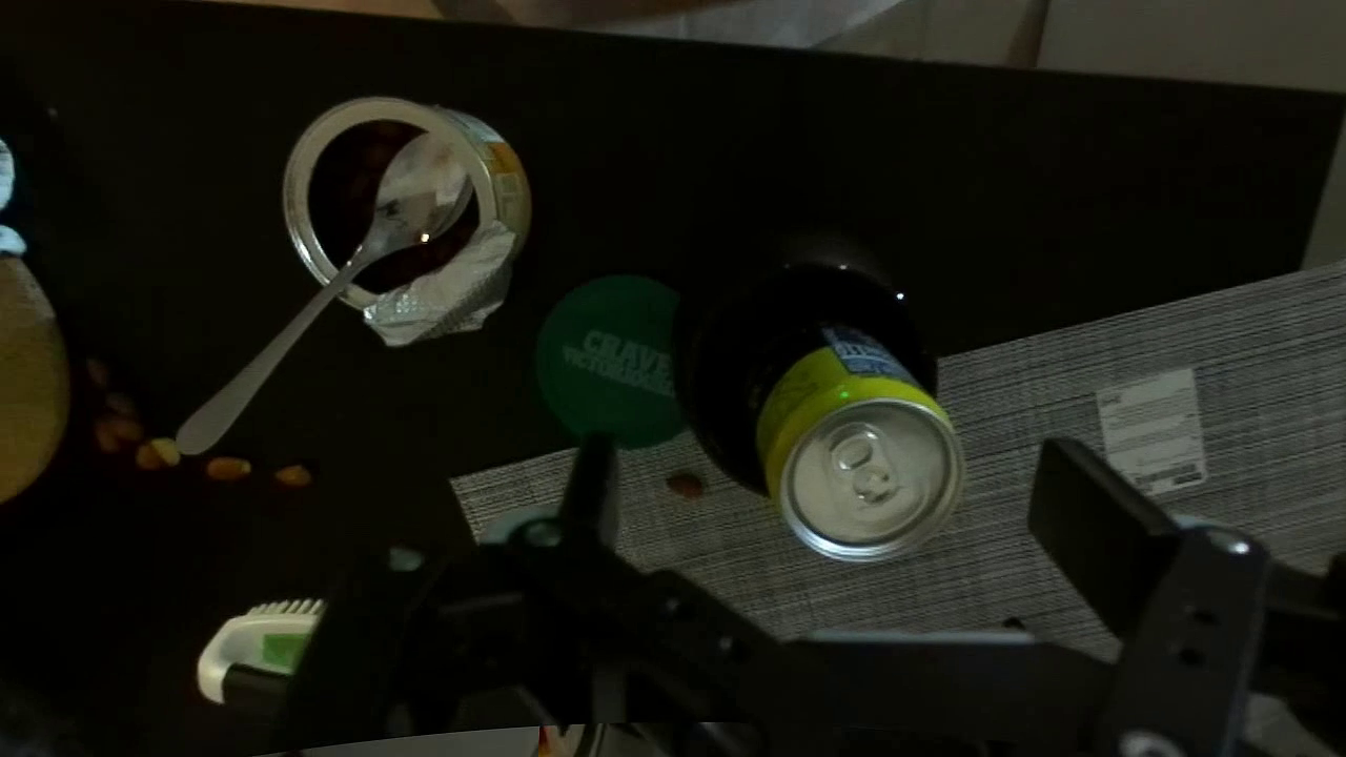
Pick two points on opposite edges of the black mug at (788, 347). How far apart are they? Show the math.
Actual size ≈ 8.6 cm
Edges: (682, 408), (896, 286)
Apparent size = √((896 − 682)² + (408 − 286)²) = 246 px
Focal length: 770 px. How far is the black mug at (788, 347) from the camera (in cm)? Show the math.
Distance = focal length × actual size ÷ apparent size = 770 × 8.6 ÷ 246 = 26.9 cm
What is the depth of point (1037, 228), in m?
0.360
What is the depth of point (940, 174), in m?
0.355
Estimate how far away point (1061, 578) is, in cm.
40.3
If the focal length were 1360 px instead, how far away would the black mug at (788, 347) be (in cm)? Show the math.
Distance = focal length × actual size ÷ apparent size = 1360 × 8.6 ÷ 246 = 47.5 cm
